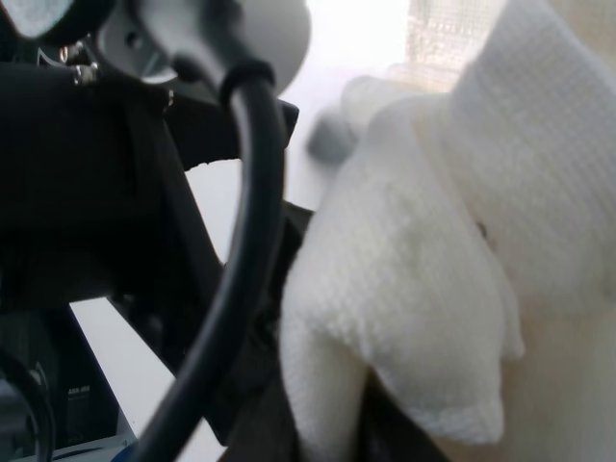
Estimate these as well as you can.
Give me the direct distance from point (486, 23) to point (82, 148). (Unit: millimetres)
about 113 mm
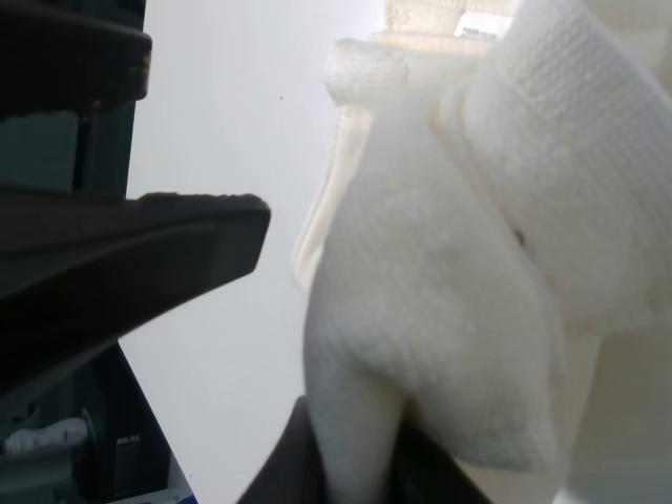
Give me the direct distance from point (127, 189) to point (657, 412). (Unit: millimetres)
about 427 mm
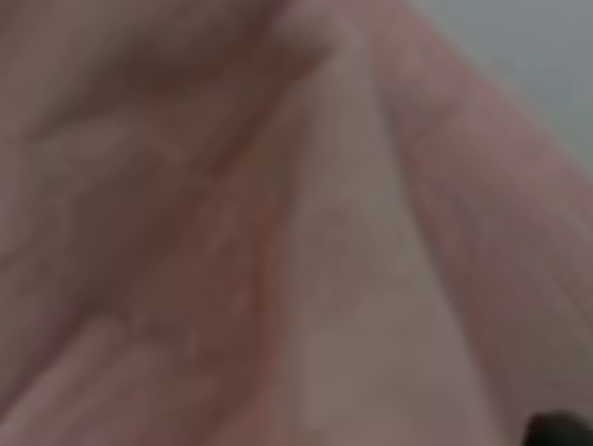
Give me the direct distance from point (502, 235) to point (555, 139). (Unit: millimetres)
about 27 mm
